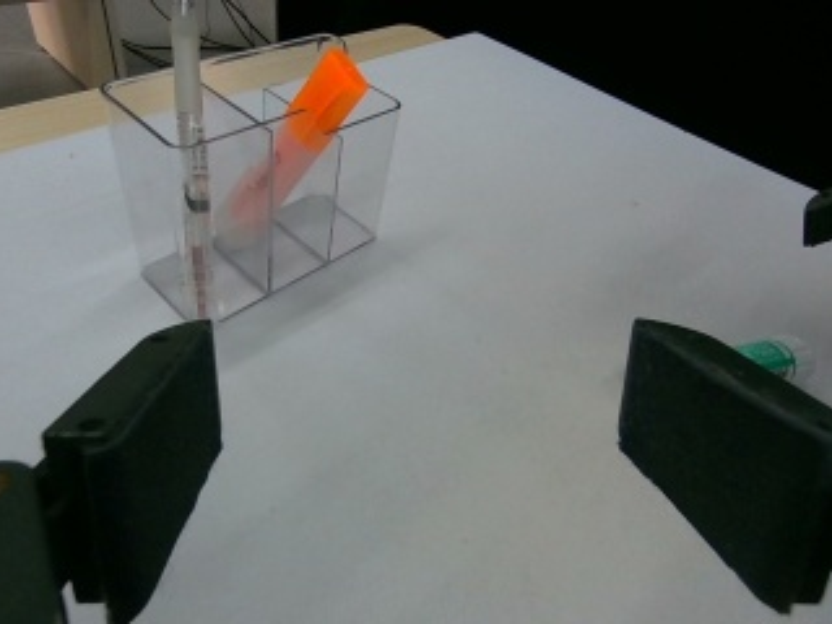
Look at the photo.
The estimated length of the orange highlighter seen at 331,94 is 0.09m.
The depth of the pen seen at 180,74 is 0.24m.
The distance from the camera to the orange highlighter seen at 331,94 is 0.25m.
